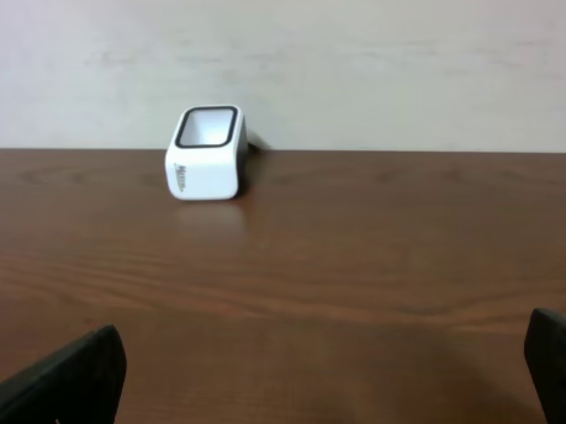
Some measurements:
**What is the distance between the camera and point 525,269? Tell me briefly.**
It's 34.8 centimetres away.

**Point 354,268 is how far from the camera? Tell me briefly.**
Depth: 37.6 centimetres.

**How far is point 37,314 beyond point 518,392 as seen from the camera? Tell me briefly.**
Estimated 11.2 centimetres.

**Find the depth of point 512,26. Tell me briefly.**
Approximately 47.4 centimetres.

